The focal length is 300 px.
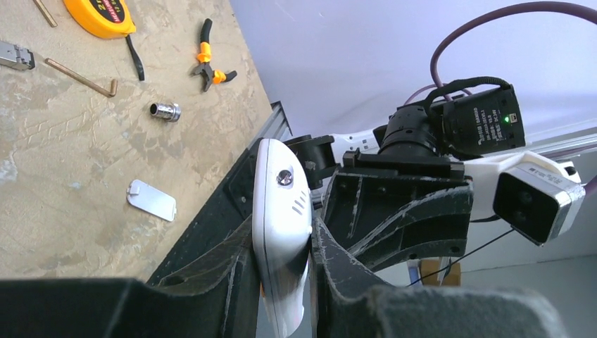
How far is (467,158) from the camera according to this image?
0.276 meters

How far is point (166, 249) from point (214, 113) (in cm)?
23.2

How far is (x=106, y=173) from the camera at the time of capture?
0.889ft

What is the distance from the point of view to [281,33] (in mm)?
700

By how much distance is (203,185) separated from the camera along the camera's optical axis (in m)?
0.404

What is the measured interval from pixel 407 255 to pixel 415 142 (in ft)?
0.318

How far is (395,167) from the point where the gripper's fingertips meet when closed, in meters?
0.118

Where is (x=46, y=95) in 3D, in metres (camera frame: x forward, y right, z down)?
(0.237, -0.203, -0.060)

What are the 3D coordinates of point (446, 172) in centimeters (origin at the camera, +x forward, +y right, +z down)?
(21.7, 10.3, 0.0)

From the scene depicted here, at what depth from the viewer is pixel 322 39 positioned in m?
0.697

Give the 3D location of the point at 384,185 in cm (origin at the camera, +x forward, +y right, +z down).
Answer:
(22.5, 6.1, 1.0)

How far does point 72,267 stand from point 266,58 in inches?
24.33

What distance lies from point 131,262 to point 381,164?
0.782ft

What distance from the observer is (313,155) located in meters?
0.475

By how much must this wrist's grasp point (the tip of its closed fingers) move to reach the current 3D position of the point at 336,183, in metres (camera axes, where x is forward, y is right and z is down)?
(0.089, 0.034, -0.015)

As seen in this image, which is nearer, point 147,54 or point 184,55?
point 147,54

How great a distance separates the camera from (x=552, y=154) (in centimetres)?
72.0

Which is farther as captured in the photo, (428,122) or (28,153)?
(428,122)

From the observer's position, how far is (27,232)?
204 mm

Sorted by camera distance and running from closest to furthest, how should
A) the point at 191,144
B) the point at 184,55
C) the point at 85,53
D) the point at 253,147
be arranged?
the point at 85,53, the point at 191,144, the point at 184,55, the point at 253,147

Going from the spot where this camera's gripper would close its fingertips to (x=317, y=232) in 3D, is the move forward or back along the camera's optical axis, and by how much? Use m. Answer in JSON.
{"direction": "back", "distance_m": 0.023}

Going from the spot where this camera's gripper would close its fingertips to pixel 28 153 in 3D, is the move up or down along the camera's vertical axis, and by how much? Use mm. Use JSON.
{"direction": "up", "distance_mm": 38}

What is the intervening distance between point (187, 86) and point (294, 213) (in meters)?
0.383

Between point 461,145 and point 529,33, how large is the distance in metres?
0.589

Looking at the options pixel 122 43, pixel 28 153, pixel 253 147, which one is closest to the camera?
pixel 28 153

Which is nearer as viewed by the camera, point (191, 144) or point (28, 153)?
point (28, 153)

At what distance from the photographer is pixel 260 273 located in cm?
10.6
